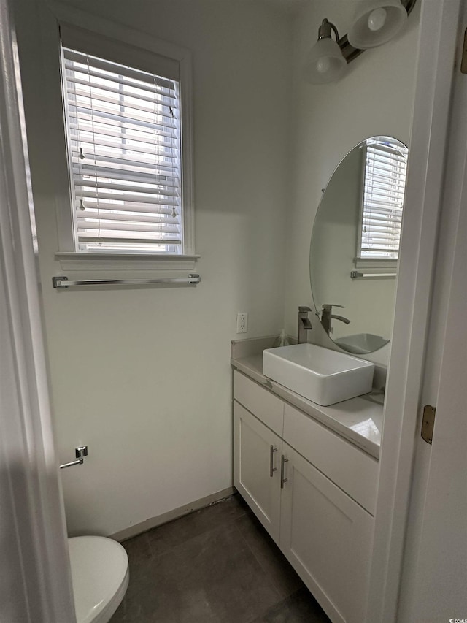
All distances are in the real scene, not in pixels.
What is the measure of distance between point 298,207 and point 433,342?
4.33ft

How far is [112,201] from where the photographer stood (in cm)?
138

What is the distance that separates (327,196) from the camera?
156 cm

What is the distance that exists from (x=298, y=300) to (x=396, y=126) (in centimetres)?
95

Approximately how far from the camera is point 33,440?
434 millimetres

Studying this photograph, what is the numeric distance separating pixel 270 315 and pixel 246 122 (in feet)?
3.57

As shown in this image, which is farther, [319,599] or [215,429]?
[215,429]

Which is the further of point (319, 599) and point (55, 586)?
point (319, 599)

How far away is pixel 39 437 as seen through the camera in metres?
0.44

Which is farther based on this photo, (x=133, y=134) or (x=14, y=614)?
(x=133, y=134)

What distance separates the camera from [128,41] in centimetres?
129

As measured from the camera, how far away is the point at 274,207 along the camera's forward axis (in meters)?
1.79

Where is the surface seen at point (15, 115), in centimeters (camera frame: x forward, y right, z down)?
(39, -29, -26)

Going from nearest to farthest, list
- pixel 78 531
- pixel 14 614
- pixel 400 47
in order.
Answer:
pixel 14 614, pixel 400 47, pixel 78 531

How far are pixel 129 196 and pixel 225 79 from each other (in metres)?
0.79

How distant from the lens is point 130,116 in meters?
1.35

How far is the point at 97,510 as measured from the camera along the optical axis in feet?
5.00

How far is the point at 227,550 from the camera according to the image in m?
1.56

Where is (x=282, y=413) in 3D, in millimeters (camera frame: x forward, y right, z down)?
(1358, 223, 462)

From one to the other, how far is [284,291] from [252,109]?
1035mm

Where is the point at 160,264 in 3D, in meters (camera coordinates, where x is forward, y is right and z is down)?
(1.48, -0.36, -0.23)

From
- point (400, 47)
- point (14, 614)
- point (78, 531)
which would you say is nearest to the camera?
point (14, 614)

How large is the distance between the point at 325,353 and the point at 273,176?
1.05 m
